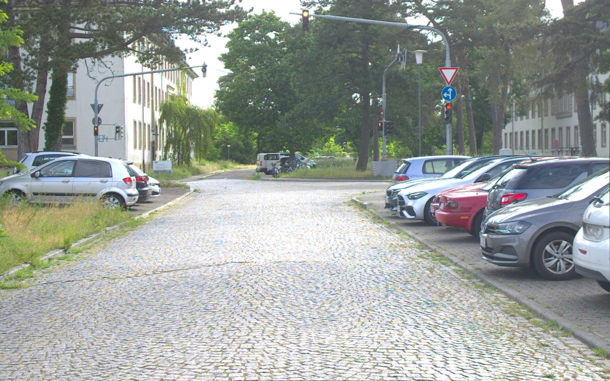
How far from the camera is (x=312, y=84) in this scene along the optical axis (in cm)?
7139

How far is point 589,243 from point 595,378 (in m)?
3.77

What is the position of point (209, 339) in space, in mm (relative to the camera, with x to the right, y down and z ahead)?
(-758, 1234, 8816)

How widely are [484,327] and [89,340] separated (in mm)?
3560

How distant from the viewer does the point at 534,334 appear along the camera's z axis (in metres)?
9.85

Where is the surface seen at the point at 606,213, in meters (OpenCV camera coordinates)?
(3.09, 0.27, 11.09)

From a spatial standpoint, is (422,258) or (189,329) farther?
(422,258)

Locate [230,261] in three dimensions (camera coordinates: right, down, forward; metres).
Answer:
(-1.02, 1.05, 15.30)

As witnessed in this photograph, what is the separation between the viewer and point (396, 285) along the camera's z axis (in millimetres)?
12757

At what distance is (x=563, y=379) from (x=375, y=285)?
535cm

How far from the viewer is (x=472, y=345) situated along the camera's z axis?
8.78 m

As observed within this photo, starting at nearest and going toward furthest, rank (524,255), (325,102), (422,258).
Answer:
(524,255) < (422,258) < (325,102)

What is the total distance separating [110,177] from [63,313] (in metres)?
17.6

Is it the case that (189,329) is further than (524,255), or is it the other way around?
(524,255)

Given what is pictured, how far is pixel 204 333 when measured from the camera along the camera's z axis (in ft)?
30.1

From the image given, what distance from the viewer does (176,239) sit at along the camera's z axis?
1976cm

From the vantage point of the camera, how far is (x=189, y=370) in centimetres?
769

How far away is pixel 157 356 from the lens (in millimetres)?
8152

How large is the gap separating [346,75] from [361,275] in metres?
56.7

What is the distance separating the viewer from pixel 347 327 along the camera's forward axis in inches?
379

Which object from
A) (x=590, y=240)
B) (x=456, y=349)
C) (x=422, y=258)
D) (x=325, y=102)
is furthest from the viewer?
(x=325, y=102)

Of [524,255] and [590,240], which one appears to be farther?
[524,255]

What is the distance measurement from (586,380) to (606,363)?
0.85m
